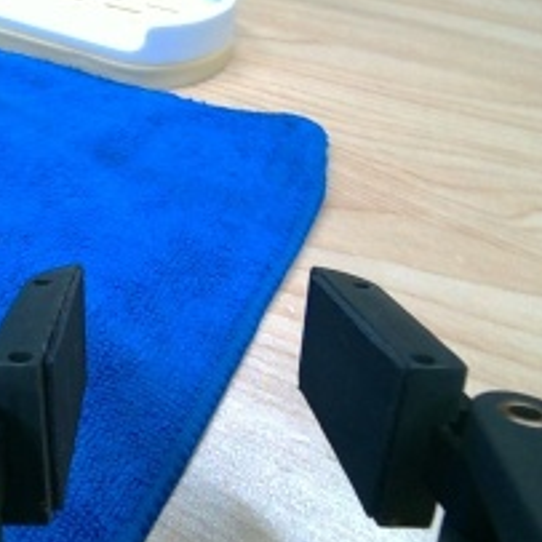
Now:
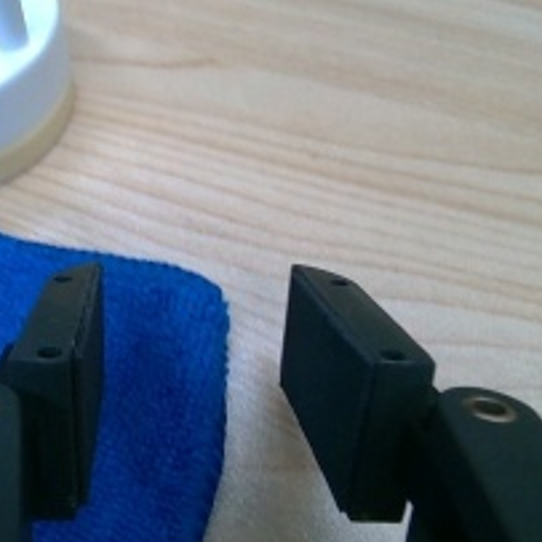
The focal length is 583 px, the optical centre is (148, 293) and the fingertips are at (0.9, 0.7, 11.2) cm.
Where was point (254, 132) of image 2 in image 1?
[343, 74]
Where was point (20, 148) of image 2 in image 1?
[208, 61]
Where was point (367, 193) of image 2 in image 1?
[413, 105]
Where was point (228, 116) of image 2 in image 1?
[327, 66]
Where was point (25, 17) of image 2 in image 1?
out of view
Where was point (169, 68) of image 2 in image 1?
[289, 42]
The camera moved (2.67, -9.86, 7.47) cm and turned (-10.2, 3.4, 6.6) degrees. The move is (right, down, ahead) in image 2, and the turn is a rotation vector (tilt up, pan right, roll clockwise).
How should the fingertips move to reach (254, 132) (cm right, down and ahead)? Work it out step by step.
In image 1: (343, 74)
Lens distortion: small
Corrected for the turn = (343, 74) rotated by (10.2, -3.4, -6.6) degrees = (287, -70)
Disparity in y = -70 - 132 = -202 px
Pixels from centre = -70 - 293 = -363 px
Depth = (focal length · move down - pixels from centre · move ahead) / disparity = (583 · (-9.86) - (-363) · 7.47) / (-202) = (-5748.38 - (-2711.61)) / (-202) = -3036.77 / (-202) = 15.0 cm
Right of the camera = (x - centre x) · depth / focal length = (254 - 148) · 15.0 / 583 = 2.7 cm
Down from the camera = (y - centre y) · depth / focal length = (132 - 293) · 15.0 / 583 = -4.1 cm
From the fingertips = (right, down, depth) - fingertips = (2.7, -4.1, 15.0) - (0.9, 0.7, 11.2) = (1.8, -4.8, 3.8) cm
Between the fingers? no
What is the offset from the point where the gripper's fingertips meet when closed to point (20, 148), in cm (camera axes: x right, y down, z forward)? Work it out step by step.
In image 1: (208, 61)
Lens distortion: small
Corrected for the turn = (208, 61) rotated by (10.2, -3.4, -6.6) degrees = (141, -73)
Disparity in y = -73 - 148 = -221 px
Pixels from centre = -73 - 293 = -366 px
Depth = (focal length · move down - pixels from centre · move ahead) / disparity = (583 · (-9.86) - (-366) · 7.47) / (-221) = (-5748.38 - (-2734.02)) / (-221) = -3014.36 / (-221) = 13.6 cm
Right of the camera = (x - centre x) · depth / focal length = (20 - 148) · 13.6 / 583 = -3.0 cm
Down from the camera = (y - centre y) · depth / focal length = (148 - 293) · 13.6 / 583 = -3.4 cm
From the fingertips = (right, down, depth) - fingertips = (-3.0, -3.4, 13.6) - (0.9, 0.7, 11.2) = (-3.9, -4.1, 2.4) cm
Between the fingers? no
